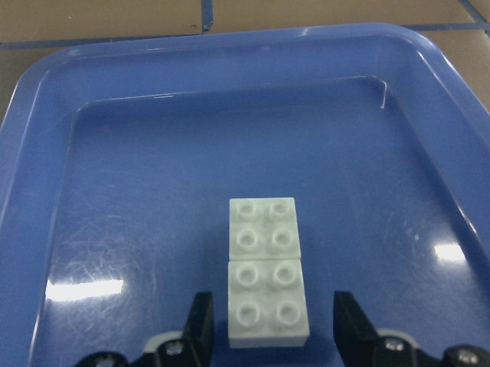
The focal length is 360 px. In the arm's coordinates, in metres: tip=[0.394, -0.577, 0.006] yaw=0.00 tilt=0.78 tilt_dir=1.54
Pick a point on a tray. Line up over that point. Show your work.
Tray: at (132, 141)
Where the gripper would land: (272, 311)
Offset right in the image ≈ -0.083 m
Offset up in the image ≈ 0.106 m
Image right, in the arm's axes = (cos(yaw), sin(yaw)) = (cos(0.00), sin(0.00)) = (1.000, 0.000)
Image up, in the arm's axes = (-sin(yaw), cos(yaw)) = (0.000, 1.000)
Move = offset right * image right + offset up * image up = -0.083 * (1.000, 0.000) + 0.106 * (0.000, 1.000) = (-0.083, 0.106) m
New position = tip + move = (0.394, -0.577) + (-0.083, 0.106) = (0.311, -0.471) m
Distance to move = sqrt((-0.083)^2 + 0.106^2) = 0.135 m
Lined up before the move (within 0.02 m)? 0.135 >= 0.02, so no
